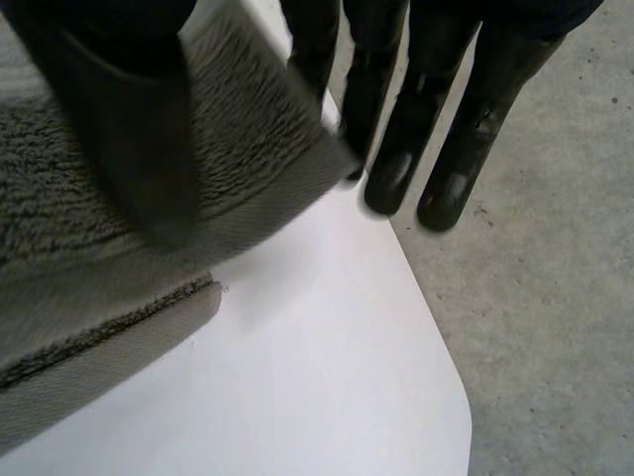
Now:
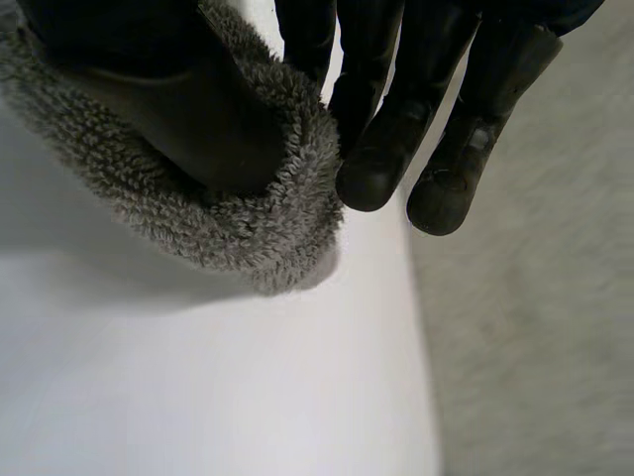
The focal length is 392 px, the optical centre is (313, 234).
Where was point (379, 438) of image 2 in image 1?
[357, 387]
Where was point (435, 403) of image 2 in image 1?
[441, 327]
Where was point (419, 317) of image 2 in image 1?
[391, 225]
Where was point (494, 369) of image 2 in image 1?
[502, 260]
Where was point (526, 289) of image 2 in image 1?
[514, 141]
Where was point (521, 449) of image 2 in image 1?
[562, 350]
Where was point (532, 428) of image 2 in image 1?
[569, 320]
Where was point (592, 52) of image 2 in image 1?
out of view
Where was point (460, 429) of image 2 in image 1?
[480, 350]
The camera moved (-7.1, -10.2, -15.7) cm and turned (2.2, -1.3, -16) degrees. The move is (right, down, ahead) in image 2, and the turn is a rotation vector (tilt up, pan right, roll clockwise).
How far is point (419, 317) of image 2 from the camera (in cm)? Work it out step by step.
In image 1: (391, 225)
Lens distortion: small
Without the rotation = (391, 225) rotated by (-2.2, 1.3, 16) degrees = (398, 263)
Parallax in y = 263 - 317 = -54 px
Pixels from centre = 263 - 234 = 29 px
Depth = (focal length × move down - pixels from centre × move ahead) / parallax = (392 × (-10.2) - 29 × (-15.7)) / (-54) = (-3998.4 - (-455.3)) / (-54) = -3543.1 / (-54) = 65.6 cm
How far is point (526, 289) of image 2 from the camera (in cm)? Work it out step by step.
In image 1: (514, 141)
Lens distortion: small
Without the rotation = (514, 141) rotated by (-2.2, 1.3, 16) degrees = (540, 216)
Parallax in y = 216 - 289 = -73 px
Pixels from centre = 216 - 234 = -18 px
Depth = (focal length × move down - pixels from centre × move ahead) / parallax = (392 × (-10.2) - (-18) × (-15.7)) / (-73) = (-3998.4 - 282.6) / (-73) = -4281 / (-73) = 58.6 cm
